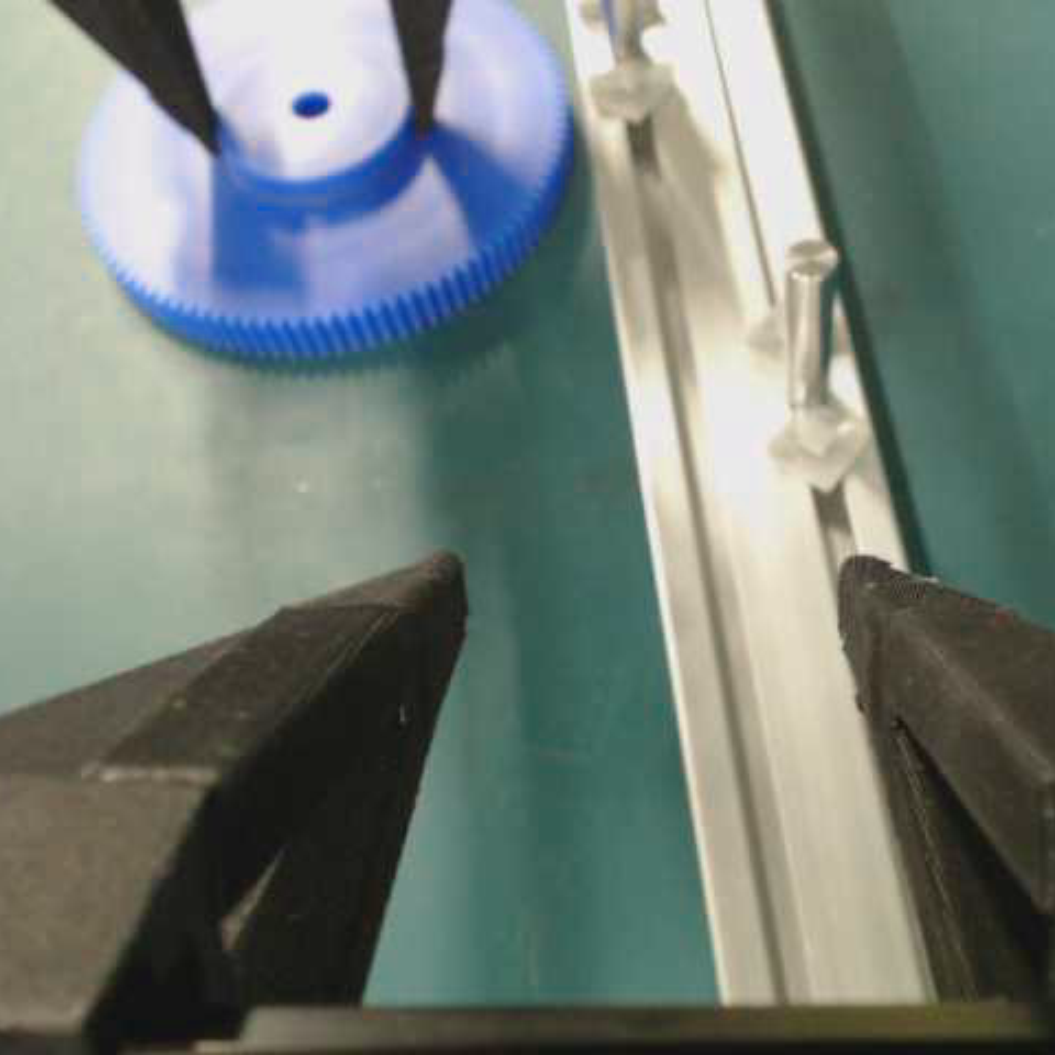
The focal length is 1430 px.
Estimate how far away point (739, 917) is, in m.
0.311
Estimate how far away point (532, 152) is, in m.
0.423
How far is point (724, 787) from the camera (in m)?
0.327
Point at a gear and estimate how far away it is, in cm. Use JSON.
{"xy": [238, 275], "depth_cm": 41.0}
